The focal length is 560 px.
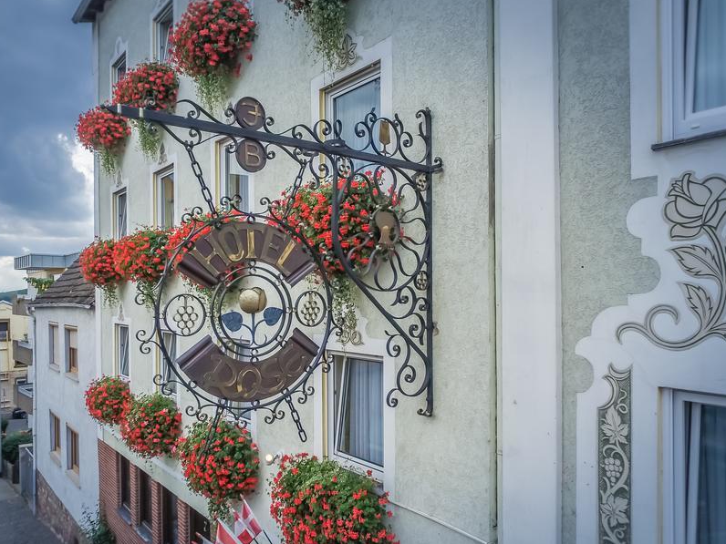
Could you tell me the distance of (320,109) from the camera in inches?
226

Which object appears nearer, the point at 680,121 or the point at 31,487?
the point at 680,121

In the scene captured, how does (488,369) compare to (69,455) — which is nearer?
(488,369)

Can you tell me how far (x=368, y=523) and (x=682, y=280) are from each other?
9.74ft

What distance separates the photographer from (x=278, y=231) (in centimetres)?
388

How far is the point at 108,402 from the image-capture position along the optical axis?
10.1 metres

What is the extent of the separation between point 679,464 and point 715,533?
0.39 m

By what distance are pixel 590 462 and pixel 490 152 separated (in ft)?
7.05

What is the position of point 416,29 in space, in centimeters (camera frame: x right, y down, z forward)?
(43, -198, 467)

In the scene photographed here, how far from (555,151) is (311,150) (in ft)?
5.18

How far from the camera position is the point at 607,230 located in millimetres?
3320

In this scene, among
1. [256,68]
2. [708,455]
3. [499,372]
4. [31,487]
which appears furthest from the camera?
[31,487]

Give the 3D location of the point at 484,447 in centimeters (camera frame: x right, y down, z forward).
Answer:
(87, 127, 396)

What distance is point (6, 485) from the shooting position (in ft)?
71.0

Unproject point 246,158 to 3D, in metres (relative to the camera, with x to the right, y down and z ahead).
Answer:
(-0.75, -0.73, 3.58)

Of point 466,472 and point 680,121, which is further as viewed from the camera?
point 466,472

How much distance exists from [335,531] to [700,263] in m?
3.25

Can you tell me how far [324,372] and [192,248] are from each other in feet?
6.91

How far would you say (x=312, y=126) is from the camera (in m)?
5.80

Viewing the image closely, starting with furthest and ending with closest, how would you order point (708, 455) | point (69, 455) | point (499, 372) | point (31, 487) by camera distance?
point (31, 487) → point (69, 455) → point (499, 372) → point (708, 455)

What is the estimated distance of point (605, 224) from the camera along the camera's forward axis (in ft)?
10.9

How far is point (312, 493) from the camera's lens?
463 centimetres

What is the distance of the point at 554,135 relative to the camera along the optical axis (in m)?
3.59
